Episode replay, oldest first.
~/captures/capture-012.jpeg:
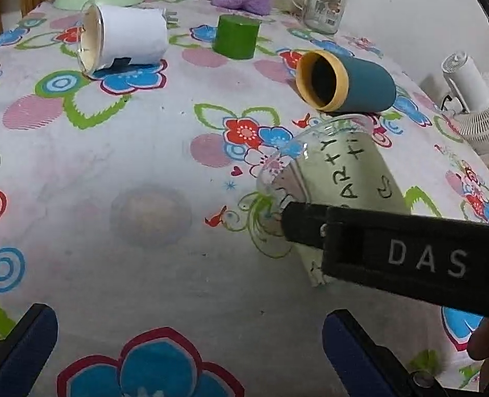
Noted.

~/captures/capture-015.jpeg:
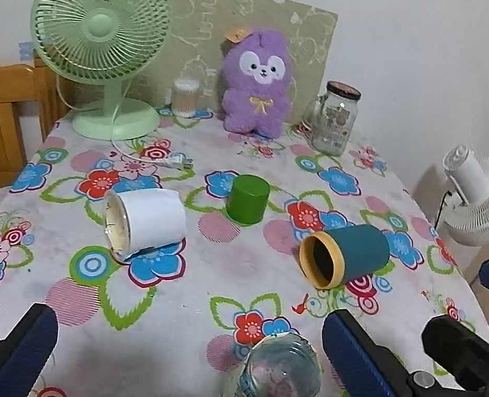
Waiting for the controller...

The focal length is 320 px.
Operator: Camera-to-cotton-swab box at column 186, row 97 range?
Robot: Roughly 629 mm
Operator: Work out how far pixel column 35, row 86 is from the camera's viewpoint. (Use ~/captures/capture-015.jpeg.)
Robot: Roughly 544 mm
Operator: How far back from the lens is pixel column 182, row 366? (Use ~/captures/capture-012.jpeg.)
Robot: Roughly 123 mm
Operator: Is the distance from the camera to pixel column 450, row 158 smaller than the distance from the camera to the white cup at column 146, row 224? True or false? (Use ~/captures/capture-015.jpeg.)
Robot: False
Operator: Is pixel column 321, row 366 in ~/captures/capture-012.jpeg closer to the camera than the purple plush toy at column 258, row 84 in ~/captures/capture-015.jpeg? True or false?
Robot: True
